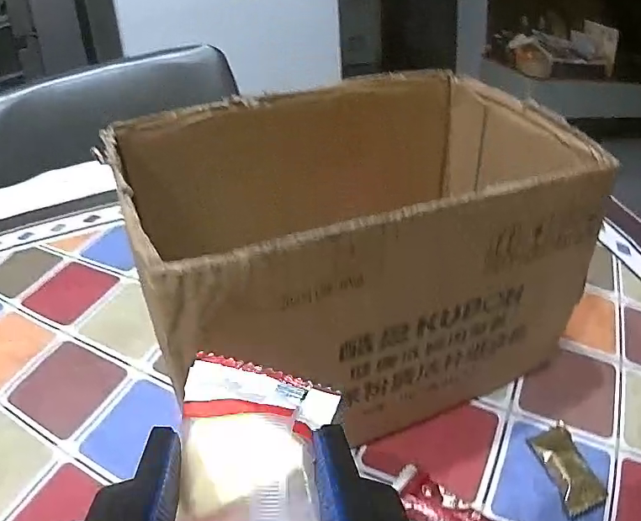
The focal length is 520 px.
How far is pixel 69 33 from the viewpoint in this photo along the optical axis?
1.20m

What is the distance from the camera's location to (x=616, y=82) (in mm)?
2227

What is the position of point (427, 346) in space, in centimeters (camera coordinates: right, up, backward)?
(5.1, -3.9, -23.6)

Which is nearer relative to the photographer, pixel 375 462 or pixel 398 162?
pixel 375 462

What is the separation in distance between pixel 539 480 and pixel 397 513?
8.46 inches

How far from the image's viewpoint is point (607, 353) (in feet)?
1.07

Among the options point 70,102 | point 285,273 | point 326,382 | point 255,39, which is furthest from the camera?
point 255,39

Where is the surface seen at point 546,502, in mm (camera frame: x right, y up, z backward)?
(127, -125, -239)

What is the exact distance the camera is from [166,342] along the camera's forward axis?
0.17m

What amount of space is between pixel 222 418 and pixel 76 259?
1.189ft

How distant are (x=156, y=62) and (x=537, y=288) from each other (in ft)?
1.86

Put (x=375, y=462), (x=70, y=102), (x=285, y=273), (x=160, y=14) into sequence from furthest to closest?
1. (x=160, y=14)
2. (x=70, y=102)
3. (x=375, y=462)
4. (x=285, y=273)

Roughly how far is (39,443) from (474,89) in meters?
0.36

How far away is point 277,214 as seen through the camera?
0.33 m

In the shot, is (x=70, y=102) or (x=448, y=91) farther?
(x=70, y=102)

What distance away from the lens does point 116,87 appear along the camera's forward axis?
61.1cm

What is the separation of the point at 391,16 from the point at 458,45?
824 millimetres

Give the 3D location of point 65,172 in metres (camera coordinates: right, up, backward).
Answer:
(-0.307, 0.114, -0.572)

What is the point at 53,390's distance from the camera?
30.2 cm

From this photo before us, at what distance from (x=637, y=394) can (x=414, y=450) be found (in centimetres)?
16.7

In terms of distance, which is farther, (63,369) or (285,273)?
(63,369)

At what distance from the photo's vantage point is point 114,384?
1.012 ft

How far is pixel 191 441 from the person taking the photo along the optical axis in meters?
0.11
